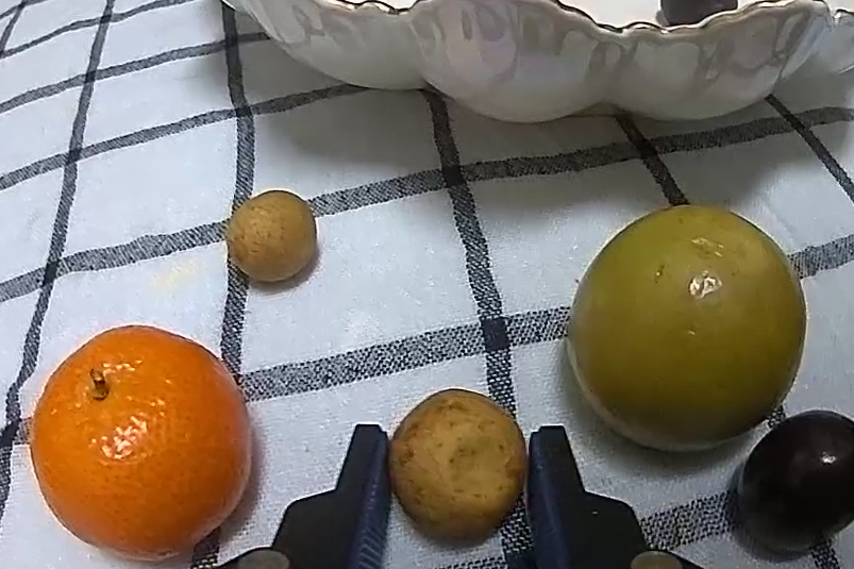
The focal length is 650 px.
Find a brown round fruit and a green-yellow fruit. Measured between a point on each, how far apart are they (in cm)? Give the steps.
Brown round fruit: at (456, 455), depth: about 10.9 cm
Green-yellow fruit: at (687, 330), depth: about 10.5 cm
Difference across the image: about 4.5 cm
Depth difference = 10.9 - 10.5 = 0.4 cm
Total distance = sqrt(difference across the image^2 + depth difference^2) = sqrt(4.5^2 + 0.4^2) = 4.5 cm
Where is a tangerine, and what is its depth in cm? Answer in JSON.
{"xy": [137, 431], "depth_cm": 10.1}
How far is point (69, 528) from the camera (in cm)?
10.2
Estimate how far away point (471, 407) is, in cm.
11.6
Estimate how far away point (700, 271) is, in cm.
10.8
